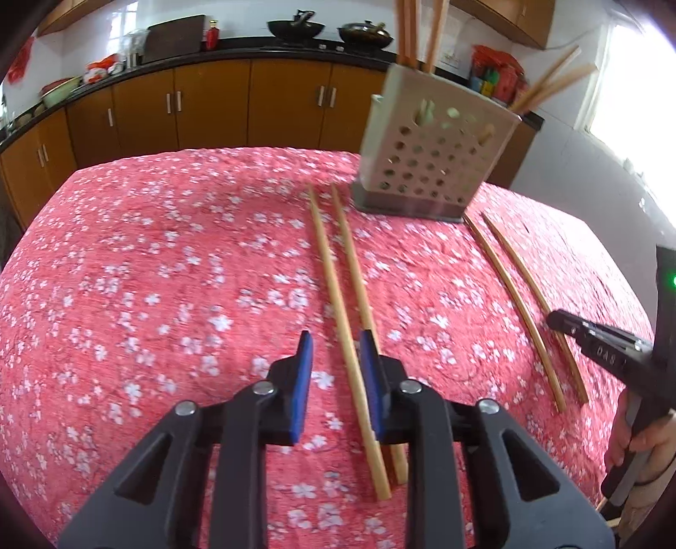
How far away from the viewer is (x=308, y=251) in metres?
0.201

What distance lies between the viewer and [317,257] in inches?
7.82

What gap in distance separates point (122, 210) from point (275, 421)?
26.8cm

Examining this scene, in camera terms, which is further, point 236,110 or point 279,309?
point 236,110

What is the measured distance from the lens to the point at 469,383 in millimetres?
147

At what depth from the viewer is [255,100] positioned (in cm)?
100.5

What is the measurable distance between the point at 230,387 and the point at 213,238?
0.122 m

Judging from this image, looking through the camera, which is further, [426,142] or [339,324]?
[426,142]

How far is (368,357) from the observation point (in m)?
0.095

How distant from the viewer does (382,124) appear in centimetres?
18.6

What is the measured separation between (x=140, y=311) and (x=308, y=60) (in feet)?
4.193

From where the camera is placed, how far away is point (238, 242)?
0.637ft

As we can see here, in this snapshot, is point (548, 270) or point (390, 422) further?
point (548, 270)

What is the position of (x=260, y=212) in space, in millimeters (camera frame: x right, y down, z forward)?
(-70, -57, 223)

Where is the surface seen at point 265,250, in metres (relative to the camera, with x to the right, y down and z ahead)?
(-0.055, -0.020, 0.194)

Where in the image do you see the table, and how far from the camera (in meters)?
(126, 253), 0.165 meters

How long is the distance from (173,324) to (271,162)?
0.226 meters

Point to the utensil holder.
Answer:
(430, 156)

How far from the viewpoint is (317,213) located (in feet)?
0.762
